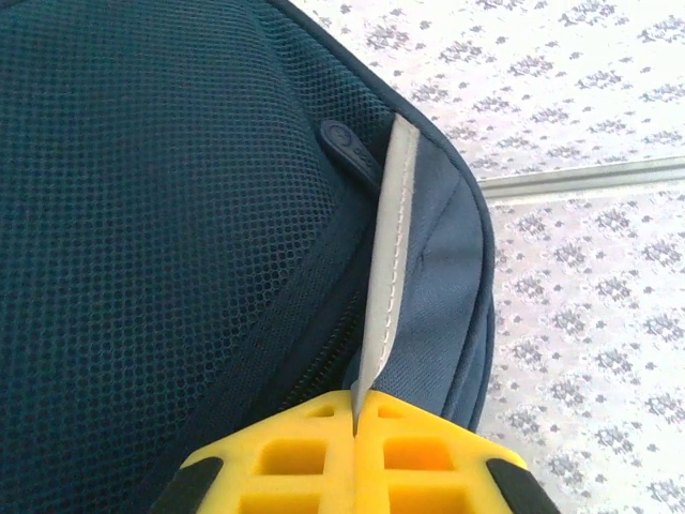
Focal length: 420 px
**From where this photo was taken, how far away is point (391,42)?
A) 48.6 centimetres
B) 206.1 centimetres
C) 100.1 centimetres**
A)

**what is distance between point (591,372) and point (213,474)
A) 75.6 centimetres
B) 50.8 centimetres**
A)

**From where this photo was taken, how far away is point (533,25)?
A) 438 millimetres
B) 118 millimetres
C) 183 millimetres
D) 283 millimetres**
A)

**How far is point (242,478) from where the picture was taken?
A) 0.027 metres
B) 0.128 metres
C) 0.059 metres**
C)

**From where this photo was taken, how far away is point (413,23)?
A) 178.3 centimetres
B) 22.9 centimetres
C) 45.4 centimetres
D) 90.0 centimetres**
C)

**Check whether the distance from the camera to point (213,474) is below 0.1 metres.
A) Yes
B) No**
A)

